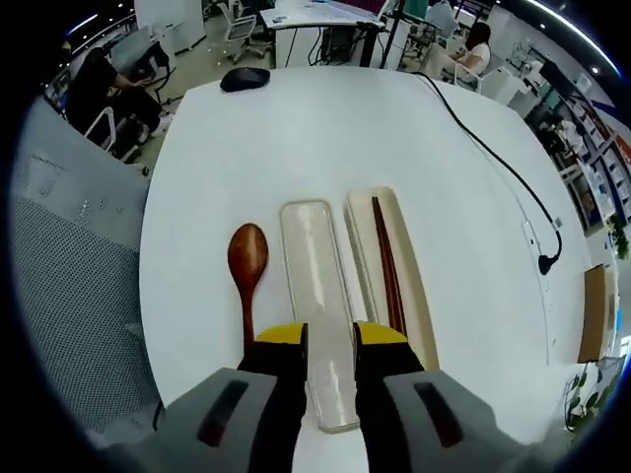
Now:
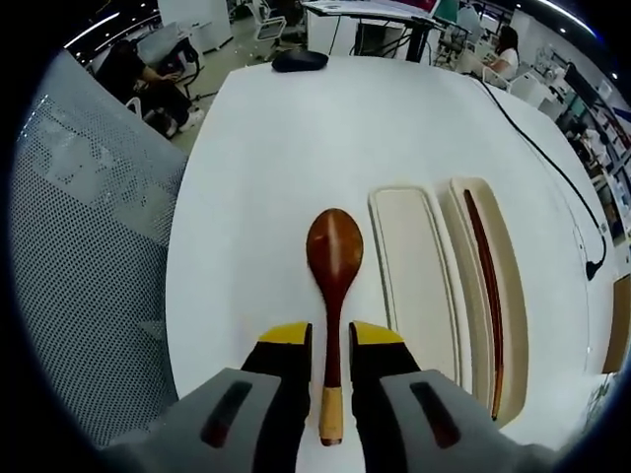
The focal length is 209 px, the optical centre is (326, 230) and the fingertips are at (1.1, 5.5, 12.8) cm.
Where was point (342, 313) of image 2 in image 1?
[252, 311]
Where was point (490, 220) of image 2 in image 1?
[395, 225]
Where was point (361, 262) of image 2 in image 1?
[265, 268]
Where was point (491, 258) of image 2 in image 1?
[393, 261]
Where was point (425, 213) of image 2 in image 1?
[326, 223]
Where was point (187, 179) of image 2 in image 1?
[149, 196]
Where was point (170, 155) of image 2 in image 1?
[133, 174]
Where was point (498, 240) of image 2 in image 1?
[402, 244]
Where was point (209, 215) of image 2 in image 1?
[165, 226]
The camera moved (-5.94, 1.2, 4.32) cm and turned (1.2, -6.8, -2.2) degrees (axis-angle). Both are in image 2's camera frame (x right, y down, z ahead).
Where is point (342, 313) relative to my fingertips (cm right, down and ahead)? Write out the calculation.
In image 1: (252, 311)
Lens distortion: too large to triangulate
Depth by eye ≈ 13.4 cm
Right of the camera ≈ 1.1 cm
Down from the camera ≈ 5.6 cm
From the fingertips = (right, down, depth) − fingertips = (1.1, 5.6, 13.4) − (1.1, 5.5, 12.8) = (0.0, 0.1, 0.6) cm
Would the fingertips close on that exact spot? maybe
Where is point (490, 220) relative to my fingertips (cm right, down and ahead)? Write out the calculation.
In image 1: (395, 225)
Lens distortion: too large to triangulate
Depth by eye ≈ 15.0 cm
Right of the camera ≈ 15.3 cm
Down from the camera ≈ -1.0 cm
From the fingertips = (right, down, depth) − fingertips = (15.3, -1.0, 15.0) − (1.1, 5.5, 12.8) = (14.2, -6.5, 2.2) cm
Would the fingertips close on that exact spot? no
